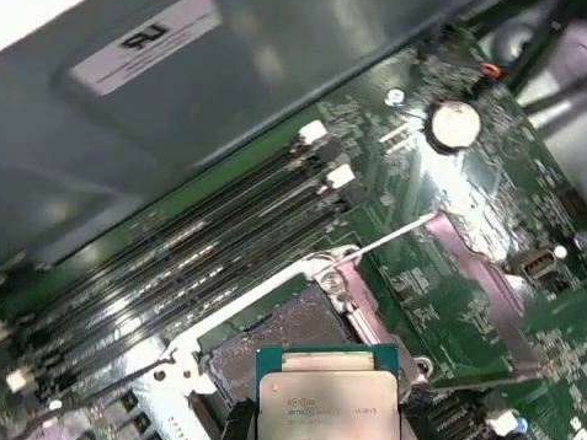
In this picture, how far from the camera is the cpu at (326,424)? 14.7 centimetres
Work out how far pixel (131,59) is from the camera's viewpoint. 9.9 centimetres
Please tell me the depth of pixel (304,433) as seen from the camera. 14.7 centimetres
